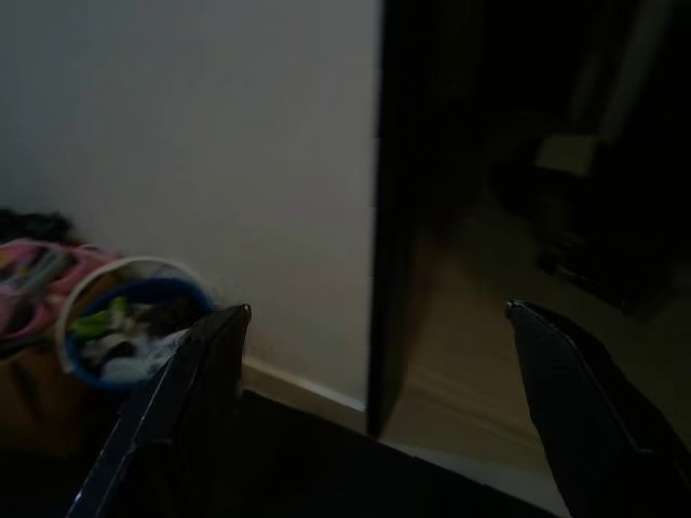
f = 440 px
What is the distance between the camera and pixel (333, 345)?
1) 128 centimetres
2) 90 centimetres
2) 90 centimetres
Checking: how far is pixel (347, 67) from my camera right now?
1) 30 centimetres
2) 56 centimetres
2) 56 centimetres
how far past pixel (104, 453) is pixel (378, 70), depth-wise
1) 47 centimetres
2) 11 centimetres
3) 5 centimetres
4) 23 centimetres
1) 47 centimetres
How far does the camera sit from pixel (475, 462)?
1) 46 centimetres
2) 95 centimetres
2) 95 centimetres
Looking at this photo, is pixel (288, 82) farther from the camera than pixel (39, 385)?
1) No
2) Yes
1) No
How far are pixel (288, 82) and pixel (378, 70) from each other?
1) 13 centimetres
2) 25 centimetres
1) 13 centimetres
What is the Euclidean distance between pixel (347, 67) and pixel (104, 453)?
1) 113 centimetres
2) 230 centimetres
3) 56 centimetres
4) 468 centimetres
3) 56 centimetres
